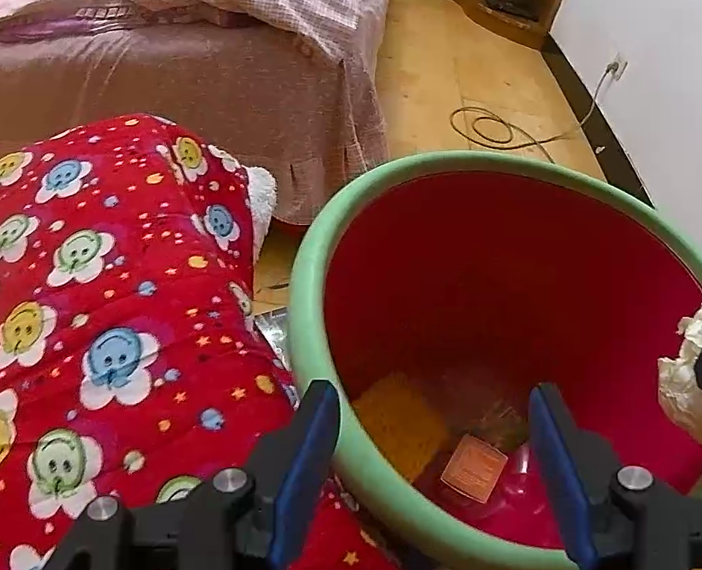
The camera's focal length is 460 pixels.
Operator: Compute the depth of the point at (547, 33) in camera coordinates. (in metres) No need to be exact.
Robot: I'd say 1.97 metres.
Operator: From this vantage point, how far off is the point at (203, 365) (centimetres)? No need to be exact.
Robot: 18 centimetres.
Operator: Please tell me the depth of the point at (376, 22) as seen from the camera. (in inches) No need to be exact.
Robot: Somewhere near 34 inches.
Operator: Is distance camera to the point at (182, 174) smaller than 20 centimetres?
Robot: no
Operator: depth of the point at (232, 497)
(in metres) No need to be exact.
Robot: 0.08 metres from the camera.
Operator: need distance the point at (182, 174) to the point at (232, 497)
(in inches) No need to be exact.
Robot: Straight line: 11 inches.
